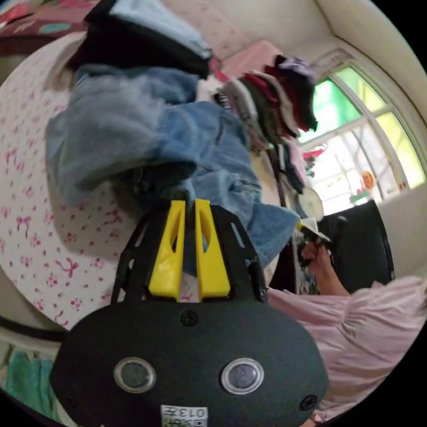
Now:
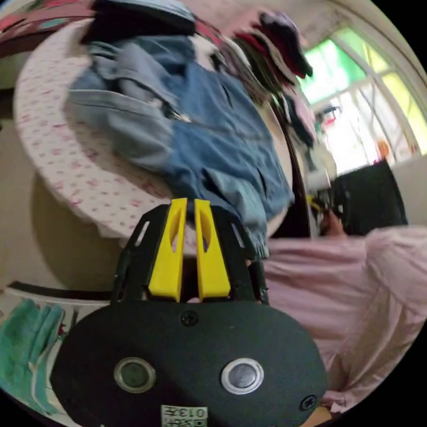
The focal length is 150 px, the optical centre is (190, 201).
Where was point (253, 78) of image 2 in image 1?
[255, 127]
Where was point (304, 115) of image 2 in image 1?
[297, 162]
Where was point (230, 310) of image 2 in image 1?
on the gripper
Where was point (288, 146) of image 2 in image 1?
[279, 193]
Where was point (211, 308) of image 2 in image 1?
on the gripper
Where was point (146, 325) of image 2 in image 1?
on the gripper
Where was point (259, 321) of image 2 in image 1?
on the gripper
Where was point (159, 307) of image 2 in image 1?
on the gripper
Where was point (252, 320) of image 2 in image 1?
on the gripper
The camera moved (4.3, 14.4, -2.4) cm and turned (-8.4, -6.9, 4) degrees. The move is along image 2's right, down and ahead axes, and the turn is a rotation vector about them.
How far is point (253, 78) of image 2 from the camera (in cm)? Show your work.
Match in image 1: (255, 127)
Lens distortion: too large to triangulate
Depth by eye ≈ 53.2 cm
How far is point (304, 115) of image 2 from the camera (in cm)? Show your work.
Match in image 1: (297, 162)
Lens distortion: too large to triangulate
Depth by eye ≈ 76.3 cm
